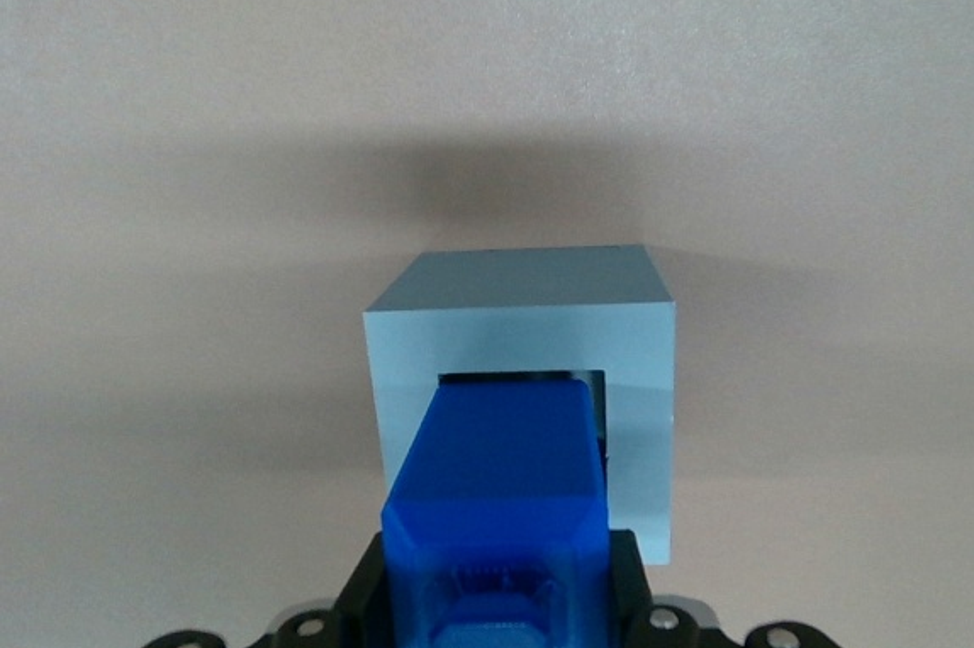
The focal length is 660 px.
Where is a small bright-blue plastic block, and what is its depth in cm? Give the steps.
Pixel: (496, 508)
Edge pixels: (385, 552), (607, 540)
Apparent span = √((607 − 385)² + (552 − 540)²) = 222 px
True span ≈ 4.5 cm
Depth = focal length × true span / apparent span = 660 × 4.5 / 222 = 13.4 cm
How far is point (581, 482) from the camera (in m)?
0.14
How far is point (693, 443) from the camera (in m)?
0.29
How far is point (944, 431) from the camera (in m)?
0.28
